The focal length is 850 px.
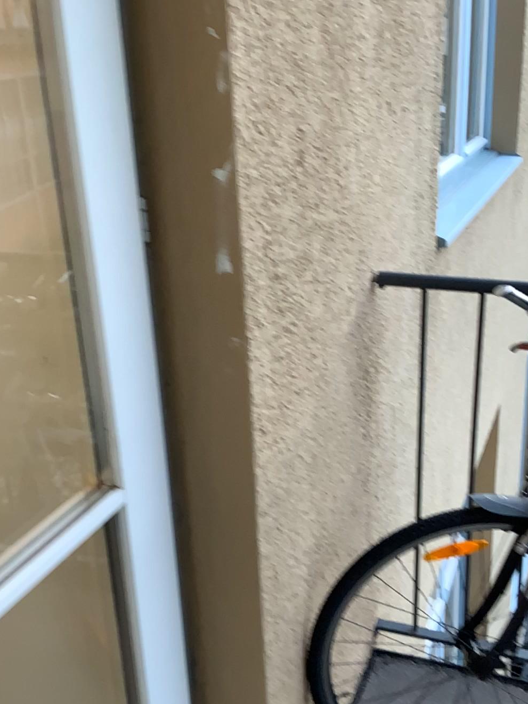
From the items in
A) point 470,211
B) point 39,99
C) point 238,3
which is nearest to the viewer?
point 39,99

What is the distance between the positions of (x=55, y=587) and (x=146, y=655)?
396 millimetres

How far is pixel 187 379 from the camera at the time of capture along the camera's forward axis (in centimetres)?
137

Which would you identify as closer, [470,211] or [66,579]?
[66,579]

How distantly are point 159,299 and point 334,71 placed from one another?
0.63 meters

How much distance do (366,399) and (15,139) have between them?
100 cm

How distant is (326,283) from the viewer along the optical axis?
5.68 feet

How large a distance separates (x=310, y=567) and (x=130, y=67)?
1.09 metres

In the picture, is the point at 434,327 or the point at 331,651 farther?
the point at 434,327

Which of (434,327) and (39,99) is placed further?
(434,327)

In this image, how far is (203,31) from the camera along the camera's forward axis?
1.18 meters

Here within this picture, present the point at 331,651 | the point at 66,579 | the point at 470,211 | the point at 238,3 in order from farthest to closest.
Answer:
the point at 470,211, the point at 331,651, the point at 66,579, the point at 238,3

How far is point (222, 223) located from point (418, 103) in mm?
1276

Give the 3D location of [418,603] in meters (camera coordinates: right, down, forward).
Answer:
(0.52, 0.85, 2.85)

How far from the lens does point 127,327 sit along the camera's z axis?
126cm

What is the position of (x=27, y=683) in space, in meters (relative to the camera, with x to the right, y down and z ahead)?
(-0.54, 0.75, 1.95)

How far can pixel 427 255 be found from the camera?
2557 millimetres

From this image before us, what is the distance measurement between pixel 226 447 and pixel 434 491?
1855mm

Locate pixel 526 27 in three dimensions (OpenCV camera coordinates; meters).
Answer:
(1.28, -1.58, 4.13)

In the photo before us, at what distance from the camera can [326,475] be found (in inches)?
72.2

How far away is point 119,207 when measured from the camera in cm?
122

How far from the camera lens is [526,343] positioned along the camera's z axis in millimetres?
1662

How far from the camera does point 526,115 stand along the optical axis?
424 cm
